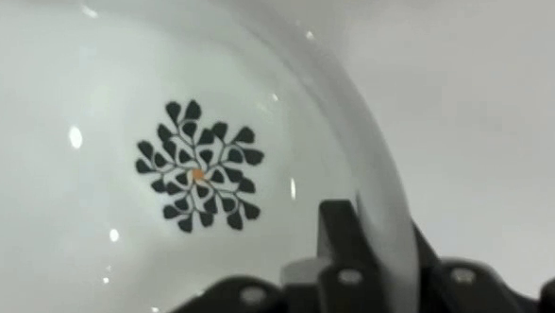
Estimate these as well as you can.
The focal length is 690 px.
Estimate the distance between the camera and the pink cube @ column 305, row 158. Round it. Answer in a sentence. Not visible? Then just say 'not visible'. not visible
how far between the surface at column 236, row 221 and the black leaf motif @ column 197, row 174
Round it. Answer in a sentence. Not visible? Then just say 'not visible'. The black leaf motif @ column 197, row 174 lies at a distance from the surface at column 236, row 221 of about 0.02 m.
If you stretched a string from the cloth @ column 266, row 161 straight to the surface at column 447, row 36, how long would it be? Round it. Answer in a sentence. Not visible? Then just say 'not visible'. not visible
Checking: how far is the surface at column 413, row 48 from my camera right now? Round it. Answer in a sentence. The range from the camera to the surface at column 413, row 48 is 0.22 m.
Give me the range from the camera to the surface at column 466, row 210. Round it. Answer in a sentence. The depth of the surface at column 466, row 210 is 0.25 m.
